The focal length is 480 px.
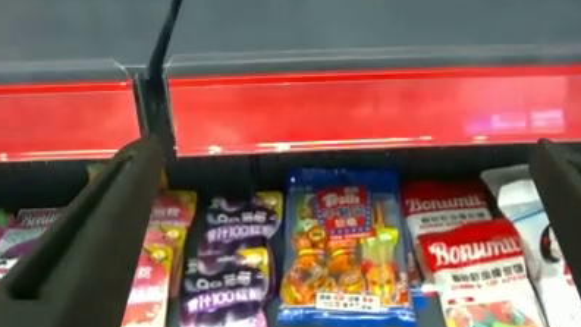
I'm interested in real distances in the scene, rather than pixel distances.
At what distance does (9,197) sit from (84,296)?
76.5cm

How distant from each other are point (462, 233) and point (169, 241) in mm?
379

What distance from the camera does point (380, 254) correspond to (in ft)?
1.96

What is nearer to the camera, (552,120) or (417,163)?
(552,120)

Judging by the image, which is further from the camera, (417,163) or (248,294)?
(417,163)

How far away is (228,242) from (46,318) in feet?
1.89

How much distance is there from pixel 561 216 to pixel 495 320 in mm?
500

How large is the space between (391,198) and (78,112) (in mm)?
481

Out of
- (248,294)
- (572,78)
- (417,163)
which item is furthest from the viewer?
(417,163)

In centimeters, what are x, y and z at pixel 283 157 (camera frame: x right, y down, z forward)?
(-0.8, -0.7, 69.5)

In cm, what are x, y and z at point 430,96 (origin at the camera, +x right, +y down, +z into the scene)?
(7.2, -3.4, 24.3)

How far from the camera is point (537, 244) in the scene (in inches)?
23.01

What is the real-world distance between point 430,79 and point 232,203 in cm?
48.3

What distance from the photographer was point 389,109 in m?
0.25

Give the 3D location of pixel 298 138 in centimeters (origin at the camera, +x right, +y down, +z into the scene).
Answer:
(0.5, -1.3, 25.2)

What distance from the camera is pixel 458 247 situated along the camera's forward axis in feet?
1.93

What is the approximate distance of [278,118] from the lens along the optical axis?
249 mm

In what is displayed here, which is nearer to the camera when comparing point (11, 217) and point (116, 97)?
point (116, 97)

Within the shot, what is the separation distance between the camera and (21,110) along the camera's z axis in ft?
0.84

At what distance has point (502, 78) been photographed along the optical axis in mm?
237

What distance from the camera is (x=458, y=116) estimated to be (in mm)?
245

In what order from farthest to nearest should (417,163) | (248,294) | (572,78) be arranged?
1. (417,163)
2. (248,294)
3. (572,78)

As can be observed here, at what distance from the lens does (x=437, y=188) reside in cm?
70.1
